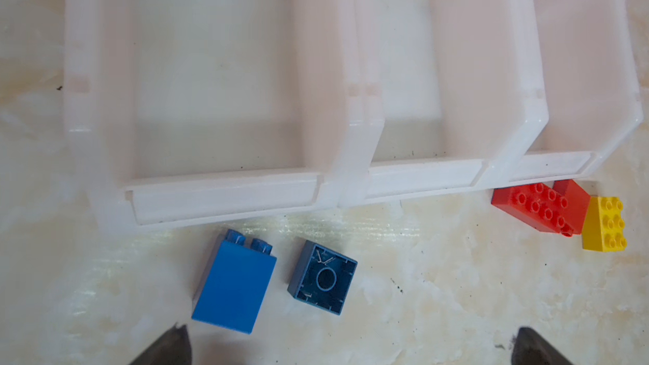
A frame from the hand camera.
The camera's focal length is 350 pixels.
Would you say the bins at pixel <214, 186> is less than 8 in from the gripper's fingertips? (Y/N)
Y

